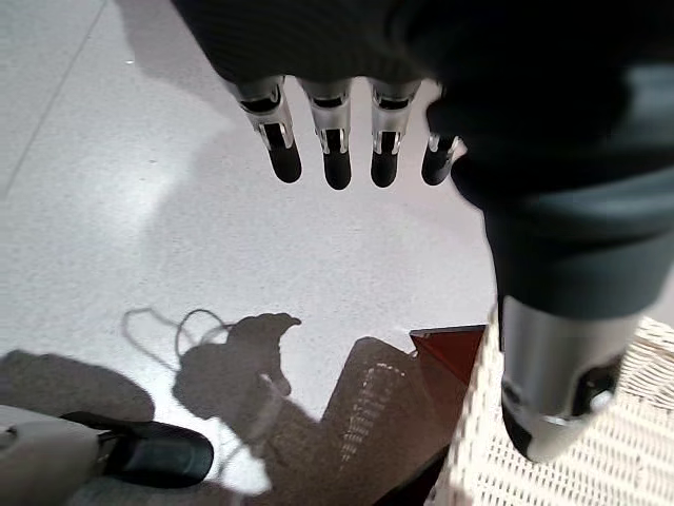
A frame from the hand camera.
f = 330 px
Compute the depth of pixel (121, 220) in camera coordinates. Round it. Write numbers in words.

Twenty inches

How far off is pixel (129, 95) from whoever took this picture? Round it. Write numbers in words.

Twenty-two inches

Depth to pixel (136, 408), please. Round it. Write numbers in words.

Seventeen inches

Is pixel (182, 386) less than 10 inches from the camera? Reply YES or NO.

NO

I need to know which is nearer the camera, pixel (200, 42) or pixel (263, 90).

Pixel (200, 42)

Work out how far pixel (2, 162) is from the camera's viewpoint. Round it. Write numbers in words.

Eighteen inches

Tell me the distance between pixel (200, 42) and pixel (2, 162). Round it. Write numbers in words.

Twenty-four inches

